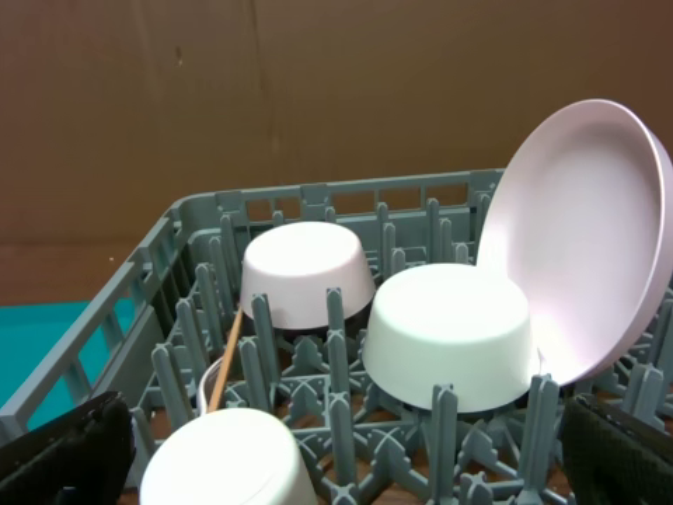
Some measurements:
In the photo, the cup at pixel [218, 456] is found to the left of the gripper.
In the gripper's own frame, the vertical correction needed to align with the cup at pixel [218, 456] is 2.6 in down.
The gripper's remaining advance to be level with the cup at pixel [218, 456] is 1.8 in.
